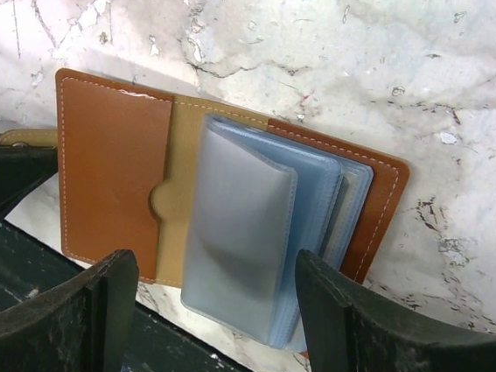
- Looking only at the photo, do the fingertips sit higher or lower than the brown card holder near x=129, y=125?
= lower
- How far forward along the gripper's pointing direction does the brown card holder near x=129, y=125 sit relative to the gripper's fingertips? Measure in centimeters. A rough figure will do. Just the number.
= 6
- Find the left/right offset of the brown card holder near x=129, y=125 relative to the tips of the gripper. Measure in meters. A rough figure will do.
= 0.04 left
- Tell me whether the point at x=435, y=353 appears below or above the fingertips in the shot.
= below
